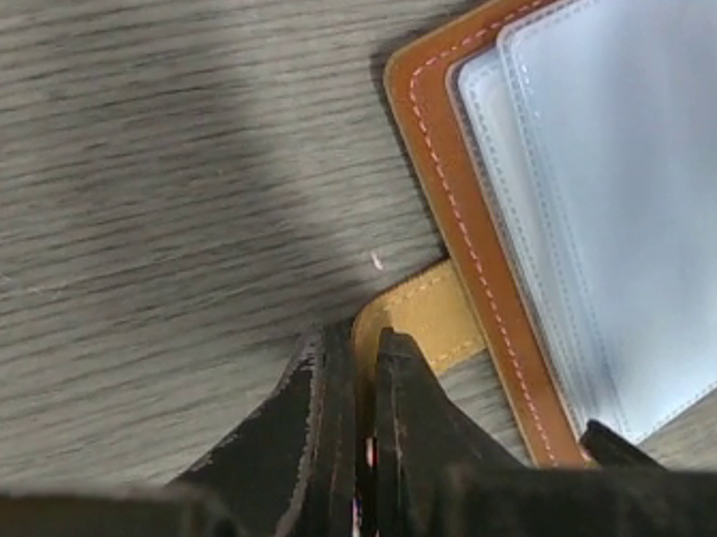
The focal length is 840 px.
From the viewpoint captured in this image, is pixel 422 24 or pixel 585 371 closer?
pixel 422 24

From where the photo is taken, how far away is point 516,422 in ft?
0.575

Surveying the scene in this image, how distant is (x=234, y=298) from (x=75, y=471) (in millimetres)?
40

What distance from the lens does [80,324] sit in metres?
0.135

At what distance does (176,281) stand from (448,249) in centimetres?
4.8

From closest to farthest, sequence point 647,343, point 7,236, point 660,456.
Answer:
point 7,236 < point 647,343 < point 660,456

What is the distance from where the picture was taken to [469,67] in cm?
13.8

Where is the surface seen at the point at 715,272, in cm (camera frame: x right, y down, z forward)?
(7.3, 0.1, 17.0)

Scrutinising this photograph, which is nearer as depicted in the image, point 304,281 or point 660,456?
point 304,281

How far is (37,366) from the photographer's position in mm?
134

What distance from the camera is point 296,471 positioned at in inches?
3.31

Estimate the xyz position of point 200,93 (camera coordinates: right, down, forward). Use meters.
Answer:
(-0.024, -0.027, 0.129)

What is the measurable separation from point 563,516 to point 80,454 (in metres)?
0.124

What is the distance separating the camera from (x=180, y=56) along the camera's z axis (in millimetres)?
126

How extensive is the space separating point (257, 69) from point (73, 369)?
2.22 inches

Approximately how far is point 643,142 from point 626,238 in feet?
0.061

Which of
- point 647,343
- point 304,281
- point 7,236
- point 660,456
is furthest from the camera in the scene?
point 660,456

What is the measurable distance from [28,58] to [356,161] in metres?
0.053

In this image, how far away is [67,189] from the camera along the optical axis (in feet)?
0.416

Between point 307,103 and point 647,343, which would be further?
point 647,343

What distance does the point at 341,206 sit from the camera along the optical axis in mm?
144

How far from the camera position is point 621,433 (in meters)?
0.176

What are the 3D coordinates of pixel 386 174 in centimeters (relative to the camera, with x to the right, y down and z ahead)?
(0.5, -1.6, 14.5)
